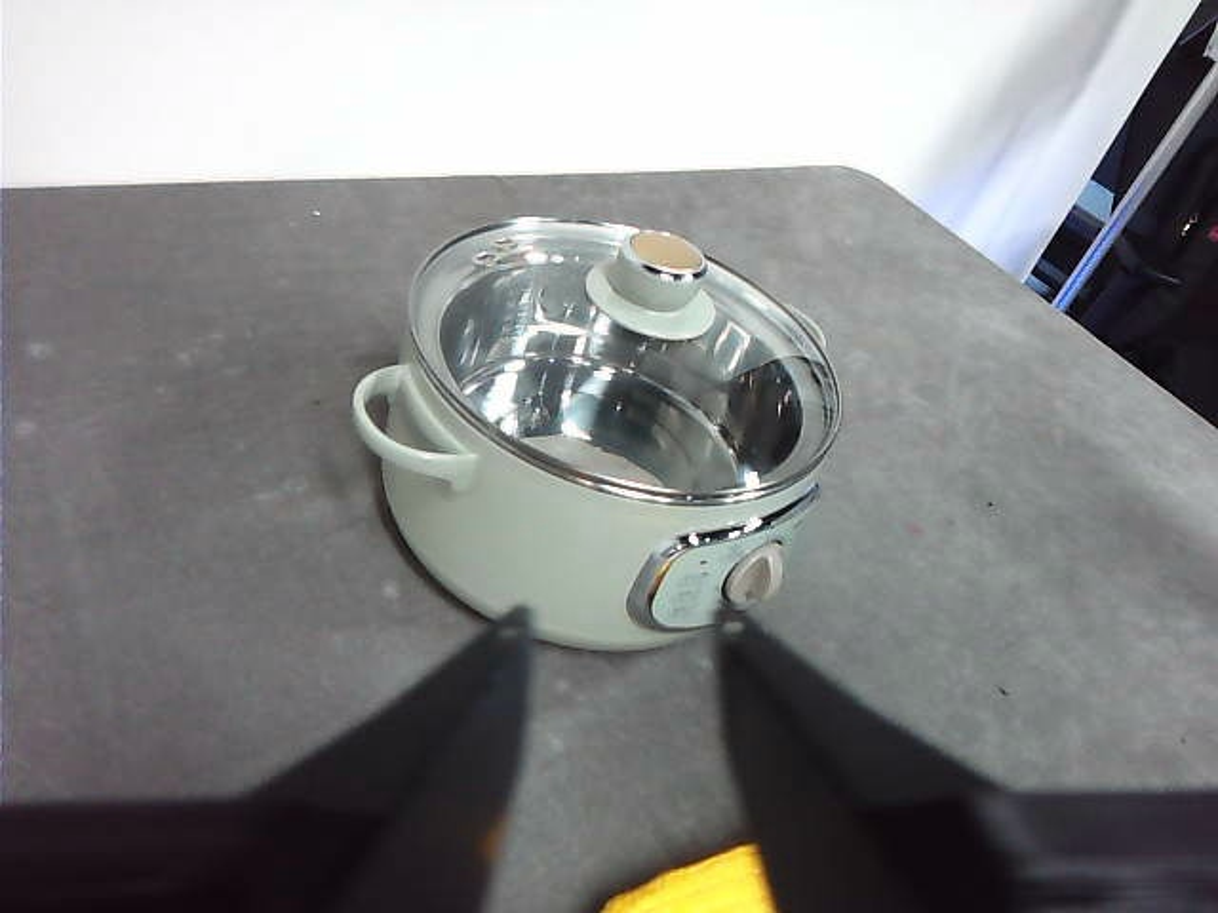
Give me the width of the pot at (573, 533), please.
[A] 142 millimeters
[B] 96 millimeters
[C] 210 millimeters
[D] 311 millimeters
[C]
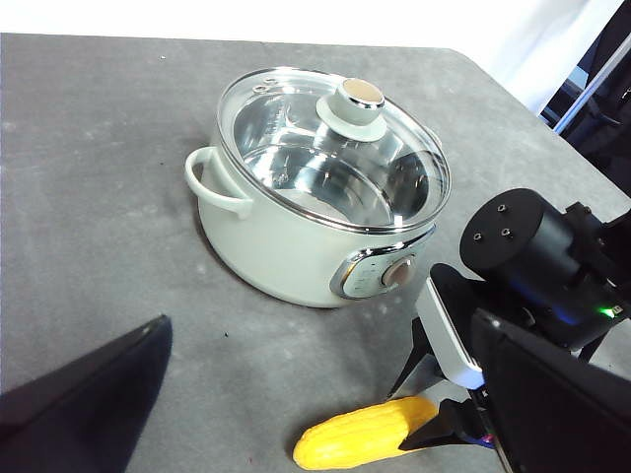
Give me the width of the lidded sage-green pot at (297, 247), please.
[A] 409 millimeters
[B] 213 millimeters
[B]
